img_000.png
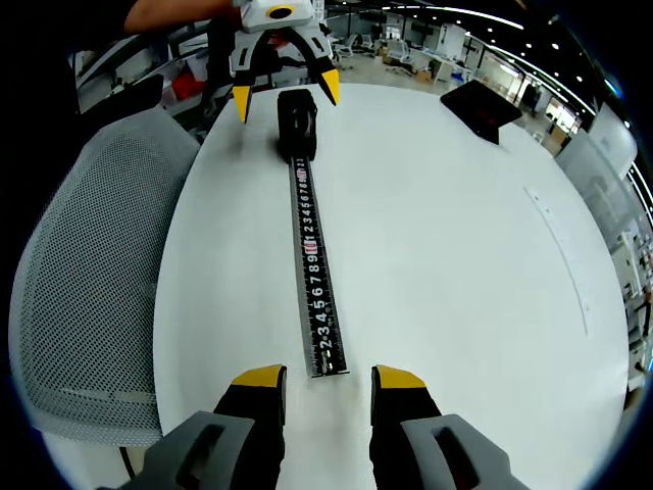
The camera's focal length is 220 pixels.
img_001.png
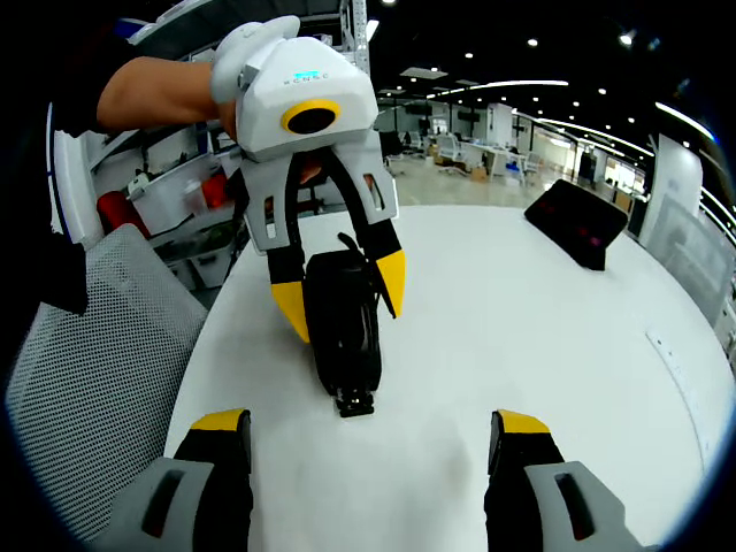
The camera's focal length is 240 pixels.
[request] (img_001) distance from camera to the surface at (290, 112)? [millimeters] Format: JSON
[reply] {"estimate_mm": 79}
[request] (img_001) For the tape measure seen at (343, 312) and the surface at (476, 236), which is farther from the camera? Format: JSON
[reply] {"estimate": "surface at (476, 236)"}
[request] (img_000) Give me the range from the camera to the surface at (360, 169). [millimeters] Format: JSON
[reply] {"estimate_mm": 243}
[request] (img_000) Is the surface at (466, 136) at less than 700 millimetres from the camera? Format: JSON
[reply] {"estimate": true}
